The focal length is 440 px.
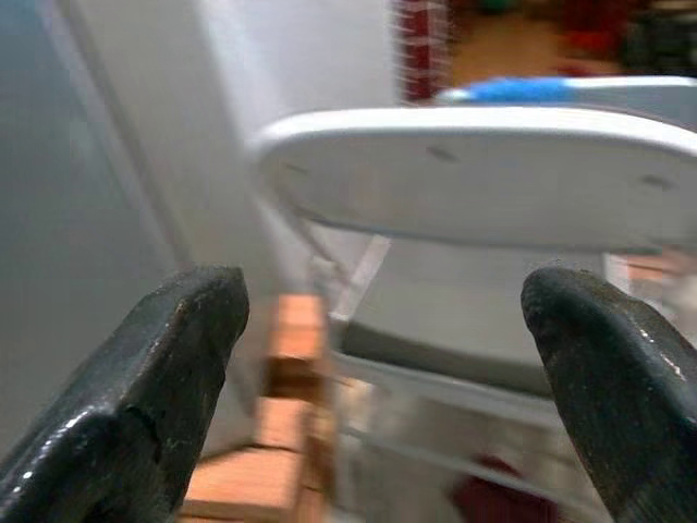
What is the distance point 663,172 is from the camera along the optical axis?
0.918 ft

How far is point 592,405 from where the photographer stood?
0.252ft

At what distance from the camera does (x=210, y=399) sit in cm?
8.1

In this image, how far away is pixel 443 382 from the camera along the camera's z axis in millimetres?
546

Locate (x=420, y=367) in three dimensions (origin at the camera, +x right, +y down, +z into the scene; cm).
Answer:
(9.8, 14.2, 56.9)

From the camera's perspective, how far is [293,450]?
0.78 m

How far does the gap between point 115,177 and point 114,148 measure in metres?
0.03

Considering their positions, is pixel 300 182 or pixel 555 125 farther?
pixel 300 182

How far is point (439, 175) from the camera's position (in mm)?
355

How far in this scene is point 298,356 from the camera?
0.85 meters

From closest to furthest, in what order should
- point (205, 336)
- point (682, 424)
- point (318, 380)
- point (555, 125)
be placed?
point (682, 424), point (205, 336), point (555, 125), point (318, 380)

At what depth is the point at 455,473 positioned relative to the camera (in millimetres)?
862

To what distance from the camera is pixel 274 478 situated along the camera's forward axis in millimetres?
750

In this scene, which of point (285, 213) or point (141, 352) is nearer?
point (141, 352)

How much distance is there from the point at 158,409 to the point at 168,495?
0.01 meters

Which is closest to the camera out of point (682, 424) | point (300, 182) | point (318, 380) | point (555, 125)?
point (682, 424)

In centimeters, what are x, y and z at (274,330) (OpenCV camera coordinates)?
(-13.6, 14.0, 84.8)

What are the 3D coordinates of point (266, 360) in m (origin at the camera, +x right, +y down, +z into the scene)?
(-0.143, 0.186, 0.797)

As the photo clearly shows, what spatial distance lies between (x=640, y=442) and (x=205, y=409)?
0.233 ft

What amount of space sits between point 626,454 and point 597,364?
1.4cm

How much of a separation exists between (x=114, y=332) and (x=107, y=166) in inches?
17.22

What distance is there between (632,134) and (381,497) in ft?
2.69

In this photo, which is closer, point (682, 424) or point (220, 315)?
point (682, 424)
